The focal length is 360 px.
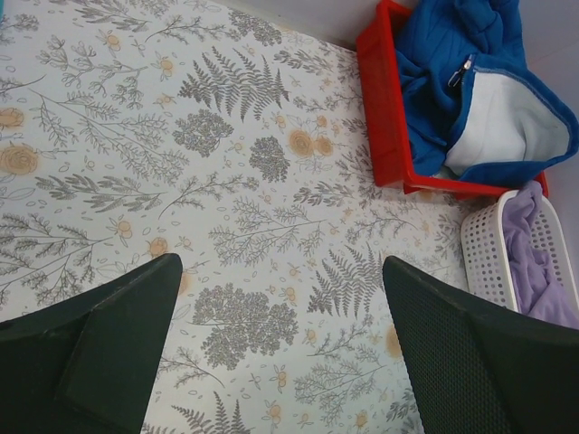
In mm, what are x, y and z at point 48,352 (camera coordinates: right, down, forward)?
(-45, 25, 67)

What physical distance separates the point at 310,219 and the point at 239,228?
10.6cm

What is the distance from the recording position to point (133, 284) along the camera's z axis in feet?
0.348

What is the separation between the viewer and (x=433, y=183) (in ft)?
1.633

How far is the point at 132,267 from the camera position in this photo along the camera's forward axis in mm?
342

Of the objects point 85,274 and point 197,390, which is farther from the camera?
point 197,390

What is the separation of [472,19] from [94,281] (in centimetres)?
57.3

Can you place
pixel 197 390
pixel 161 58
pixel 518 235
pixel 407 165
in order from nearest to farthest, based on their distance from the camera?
pixel 197 390 → pixel 161 58 → pixel 407 165 → pixel 518 235

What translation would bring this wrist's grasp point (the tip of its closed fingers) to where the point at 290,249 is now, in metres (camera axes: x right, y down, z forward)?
(0.012, 0.018, 0.294)

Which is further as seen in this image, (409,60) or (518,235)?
(518,235)

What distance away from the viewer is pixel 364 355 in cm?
47.3

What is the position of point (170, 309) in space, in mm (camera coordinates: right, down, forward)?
(-44, 35, 139)

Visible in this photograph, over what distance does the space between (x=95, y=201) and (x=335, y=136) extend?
335 mm

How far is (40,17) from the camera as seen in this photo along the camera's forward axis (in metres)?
0.340

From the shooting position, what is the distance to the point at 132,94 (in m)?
0.374

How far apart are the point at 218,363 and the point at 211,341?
0.97 inches

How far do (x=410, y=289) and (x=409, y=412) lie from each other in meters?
0.475

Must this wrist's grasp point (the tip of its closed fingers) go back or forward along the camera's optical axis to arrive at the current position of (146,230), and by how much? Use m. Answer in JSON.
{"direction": "forward", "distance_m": 0.205}

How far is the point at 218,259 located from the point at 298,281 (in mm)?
109

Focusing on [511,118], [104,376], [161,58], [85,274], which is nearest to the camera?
[104,376]

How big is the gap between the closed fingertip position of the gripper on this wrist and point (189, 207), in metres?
0.256

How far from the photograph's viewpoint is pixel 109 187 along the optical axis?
0.344 m

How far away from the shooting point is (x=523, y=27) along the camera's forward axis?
2.054ft

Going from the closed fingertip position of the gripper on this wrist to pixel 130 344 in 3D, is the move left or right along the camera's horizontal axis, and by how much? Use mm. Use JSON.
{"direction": "left", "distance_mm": 43}

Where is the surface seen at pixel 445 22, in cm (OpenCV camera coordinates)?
(23.1, -28.1, 49.7)

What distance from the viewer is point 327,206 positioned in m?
0.488

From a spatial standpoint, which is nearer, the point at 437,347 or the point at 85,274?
the point at 437,347
